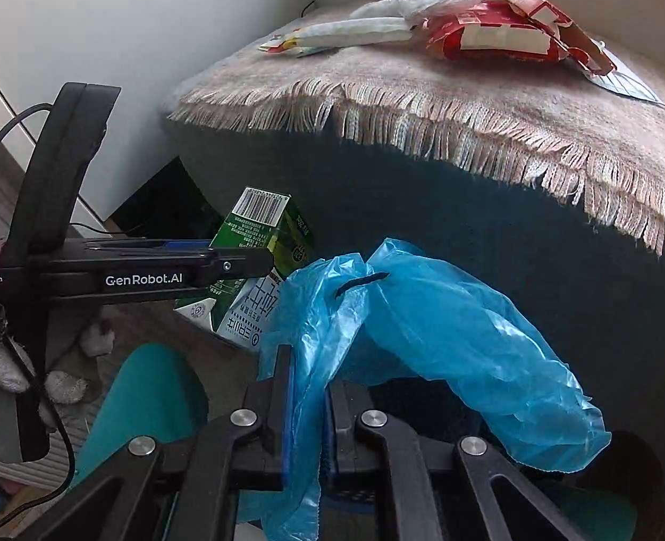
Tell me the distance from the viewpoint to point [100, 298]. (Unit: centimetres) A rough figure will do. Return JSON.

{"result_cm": 9}

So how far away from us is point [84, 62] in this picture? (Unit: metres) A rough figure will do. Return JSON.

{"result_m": 0.29}

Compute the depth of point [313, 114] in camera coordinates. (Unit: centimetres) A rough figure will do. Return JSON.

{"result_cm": 20}

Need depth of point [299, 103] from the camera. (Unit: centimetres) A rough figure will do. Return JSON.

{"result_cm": 20}

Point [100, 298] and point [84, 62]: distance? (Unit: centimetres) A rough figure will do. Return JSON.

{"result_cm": 45}

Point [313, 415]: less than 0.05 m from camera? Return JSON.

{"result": false}

